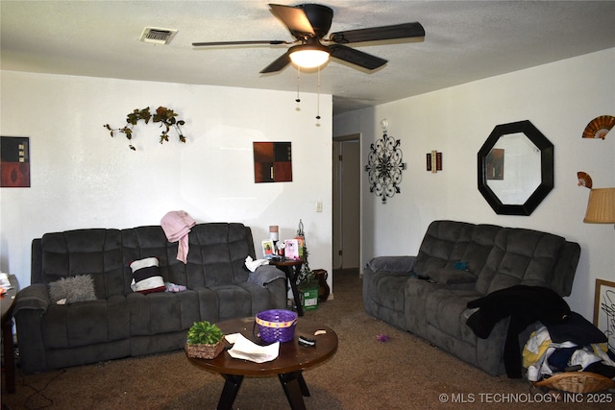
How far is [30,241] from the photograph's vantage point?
434cm

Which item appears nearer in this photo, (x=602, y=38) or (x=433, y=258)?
(x=602, y=38)

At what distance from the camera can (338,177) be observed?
289 inches

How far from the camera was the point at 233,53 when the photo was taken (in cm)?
373

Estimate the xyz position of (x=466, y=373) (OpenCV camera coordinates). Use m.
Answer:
(1.18, 1.25, 3.52)

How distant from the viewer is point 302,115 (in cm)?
548

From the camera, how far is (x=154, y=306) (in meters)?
3.80

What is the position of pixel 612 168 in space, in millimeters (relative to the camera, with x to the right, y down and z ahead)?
(2332, -279, 3621)

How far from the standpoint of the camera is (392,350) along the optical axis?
13.1ft

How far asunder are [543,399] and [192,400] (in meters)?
2.28

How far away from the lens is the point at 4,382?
3314 millimetres

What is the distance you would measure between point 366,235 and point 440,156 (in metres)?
1.82

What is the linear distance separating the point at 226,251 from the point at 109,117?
1722mm

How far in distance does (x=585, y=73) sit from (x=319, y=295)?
339 centimetres

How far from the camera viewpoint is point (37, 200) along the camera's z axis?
4.36 m

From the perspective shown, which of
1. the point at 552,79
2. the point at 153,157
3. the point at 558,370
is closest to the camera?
the point at 558,370

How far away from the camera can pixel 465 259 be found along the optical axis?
4465 mm

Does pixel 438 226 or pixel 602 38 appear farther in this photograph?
pixel 438 226

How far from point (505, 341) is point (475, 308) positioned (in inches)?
13.4

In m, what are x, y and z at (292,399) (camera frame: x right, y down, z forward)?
(-0.08, 1.09, 2.65)

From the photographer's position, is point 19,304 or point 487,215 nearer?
point 19,304

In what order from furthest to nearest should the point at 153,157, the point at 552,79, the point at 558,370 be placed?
the point at 153,157 → the point at 552,79 → the point at 558,370

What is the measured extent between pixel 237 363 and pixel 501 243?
106 inches
